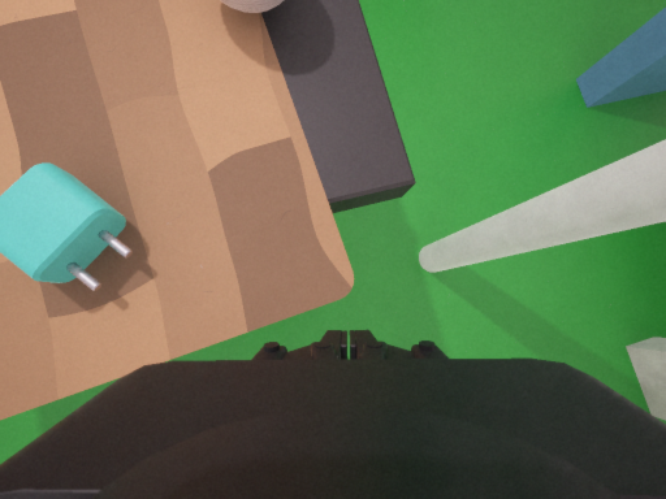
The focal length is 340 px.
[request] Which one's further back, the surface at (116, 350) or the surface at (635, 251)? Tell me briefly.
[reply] I'd go with the surface at (635, 251).
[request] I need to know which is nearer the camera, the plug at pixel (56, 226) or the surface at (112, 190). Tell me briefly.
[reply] Should be the plug at pixel (56, 226).
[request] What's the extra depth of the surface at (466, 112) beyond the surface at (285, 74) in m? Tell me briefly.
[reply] Something like 0.982 m.
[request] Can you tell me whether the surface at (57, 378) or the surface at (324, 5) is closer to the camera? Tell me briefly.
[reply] The surface at (57, 378) is closer to the camera.
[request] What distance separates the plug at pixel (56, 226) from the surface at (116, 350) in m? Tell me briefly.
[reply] About 0.061 m, straight-line.
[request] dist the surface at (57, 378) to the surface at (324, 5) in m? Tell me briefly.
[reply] Looks like 0.241 m.
